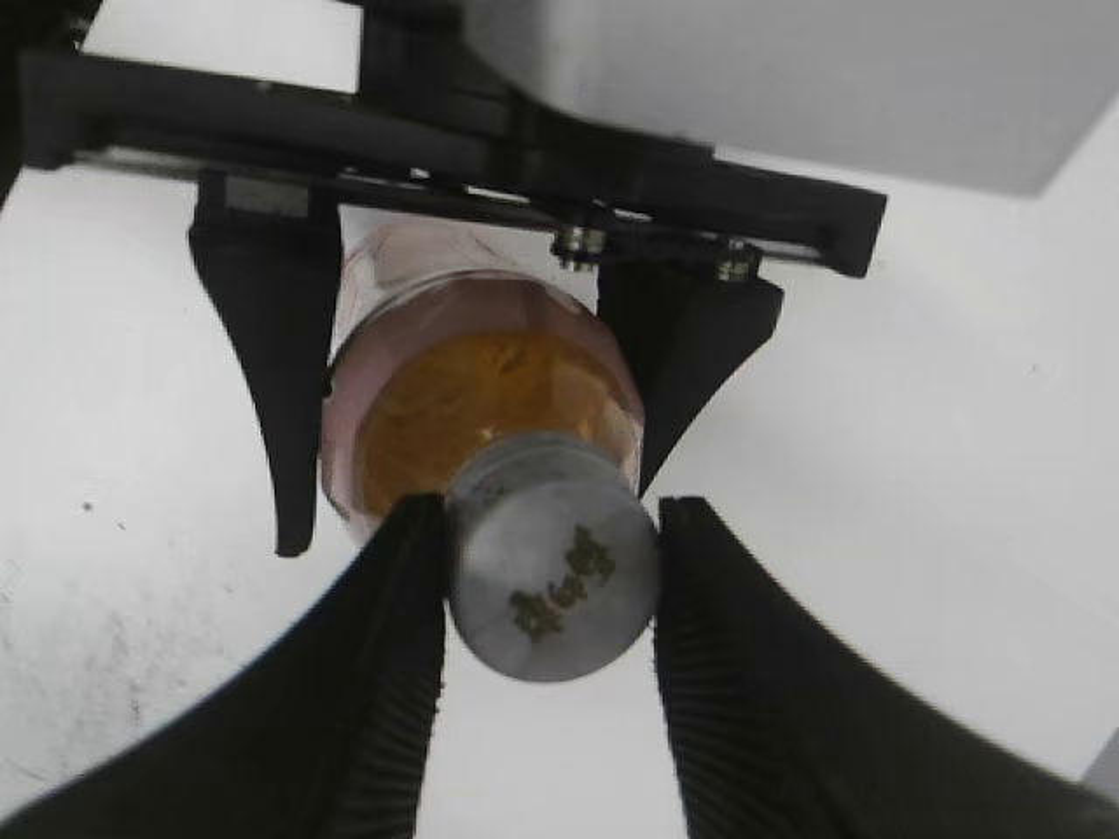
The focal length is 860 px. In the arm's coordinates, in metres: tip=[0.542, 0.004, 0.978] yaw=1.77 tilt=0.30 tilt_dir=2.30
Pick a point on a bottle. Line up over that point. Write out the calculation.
Bottle: pixel (483, 392)
Going straight down, the gripper lands at: (555, 566)
Gap right in the picture ≈ -0.006 m
Gap up in the picture ≈ 0.020 m
Picture right, in the arm's axes = (cos(yaw), sin(yaw)) = (cos(1.77), sin(1.77)) = (-0.198, 0.980)
Picture up, in the arm's axes = (-sin(yaw), cos(yaw)) = (-0.980, -0.198)
Move = gap right × picture right + gap up × picture up = -0.006 × (-0.198, 0.980) + 0.020 × (-0.980, -0.198) = (-0.018, -0.010) m
Goal = tip + move = (0.542, 0.004) + (-0.018, -0.010) = (0.524, -0.006) m
Distance to move = √((-0.018)² + (-0.010)²) = 0.021 m
Already lined up (within 0.02 m)? 0.021 ≥ 0.02, so no
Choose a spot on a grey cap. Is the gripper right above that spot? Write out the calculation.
Grey cap: pixel (556, 560)
Going straight down, the gripper lands at: (555, 566)
Gap right in the picture ≈ -0.004 m
Gap up in the picture ≈ 0.008 m
Picture right, in the arm's axes = (cos(yaw), sin(yaw)) = (cos(1.77), sin(1.77)) = (-0.198, 0.980)
Picture up, in the arm's axes = (-sin(yaw), cos(yaw)) = (-0.980, -0.198)
Move = gap right × picture right + gap up × picture up = -0.004 × (-0.198, 0.980) + 0.008 × (-0.980, -0.198) = (-0.007, -0.006) m
Goal = tip + move = (0.542, 0.004) + (-0.007, -0.006) = (0.535, -0.002) m
Distance to move = √((-0.007)² + (-0.006)²) = 0.009 m
Lined up (within 0.02 m)? 0.009 < 0.02, so yes
